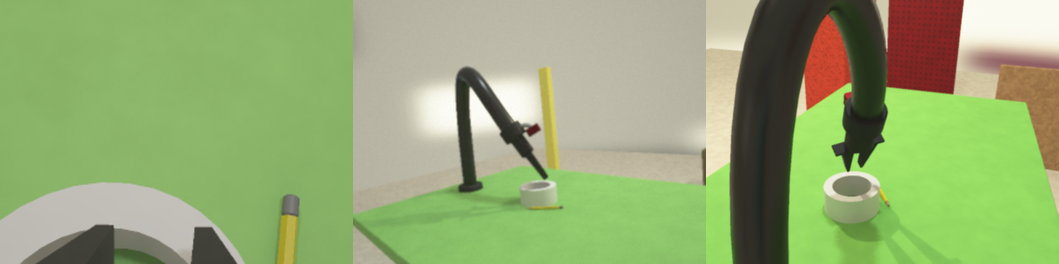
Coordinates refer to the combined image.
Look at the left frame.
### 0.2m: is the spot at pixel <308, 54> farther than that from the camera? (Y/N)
Y.

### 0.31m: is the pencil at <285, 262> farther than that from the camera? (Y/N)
N.

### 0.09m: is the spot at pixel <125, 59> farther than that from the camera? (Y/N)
Y.

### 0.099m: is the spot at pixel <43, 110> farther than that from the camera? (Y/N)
Y.

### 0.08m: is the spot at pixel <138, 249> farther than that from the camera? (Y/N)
Y.

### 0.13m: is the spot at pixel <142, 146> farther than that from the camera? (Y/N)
Y.

